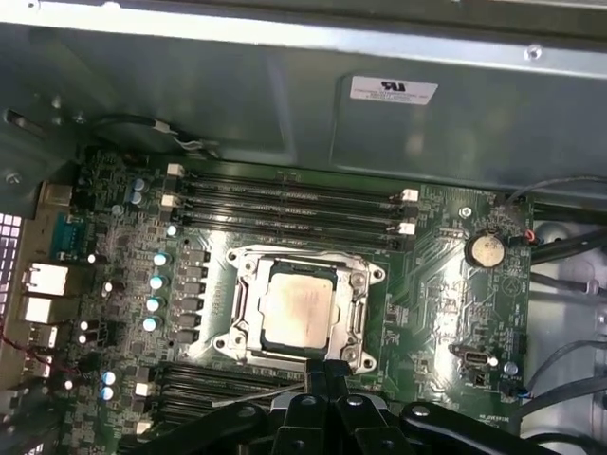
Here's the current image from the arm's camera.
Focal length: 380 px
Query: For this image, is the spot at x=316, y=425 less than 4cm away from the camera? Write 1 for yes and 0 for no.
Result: 0
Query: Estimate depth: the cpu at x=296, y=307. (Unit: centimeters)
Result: 23.6cm
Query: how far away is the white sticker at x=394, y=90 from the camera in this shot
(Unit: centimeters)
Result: 14.0cm
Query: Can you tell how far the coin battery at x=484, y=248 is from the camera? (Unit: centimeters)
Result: 23.8cm
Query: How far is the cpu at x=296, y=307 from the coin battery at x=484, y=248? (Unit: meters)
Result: 0.125m
